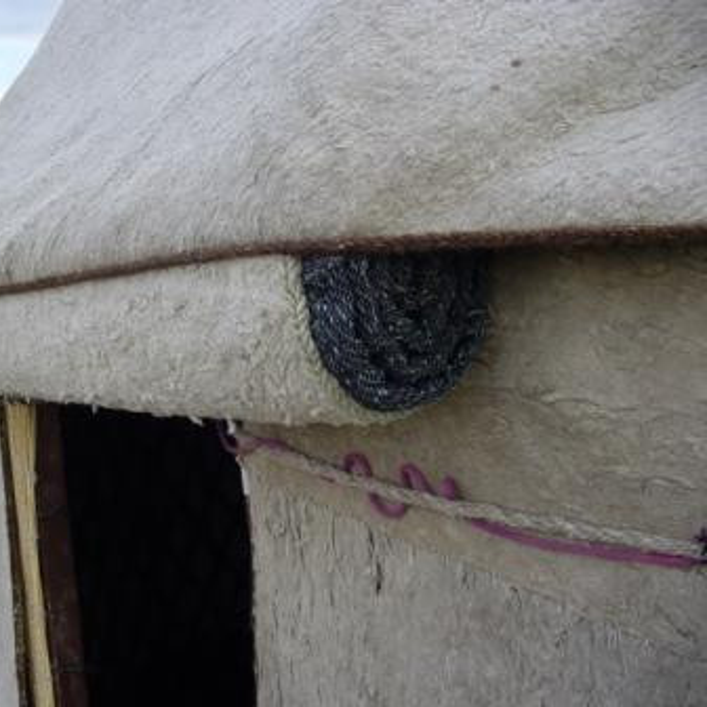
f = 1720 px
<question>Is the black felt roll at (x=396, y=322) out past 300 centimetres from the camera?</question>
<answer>no</answer>
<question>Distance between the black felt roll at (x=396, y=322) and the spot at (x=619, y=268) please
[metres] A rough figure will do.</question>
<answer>0.28 metres</answer>
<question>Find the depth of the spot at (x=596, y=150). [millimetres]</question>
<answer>2023 millimetres</answer>
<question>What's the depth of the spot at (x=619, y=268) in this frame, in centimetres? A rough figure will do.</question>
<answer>209 centimetres</answer>
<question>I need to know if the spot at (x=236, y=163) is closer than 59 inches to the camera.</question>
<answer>no</answer>
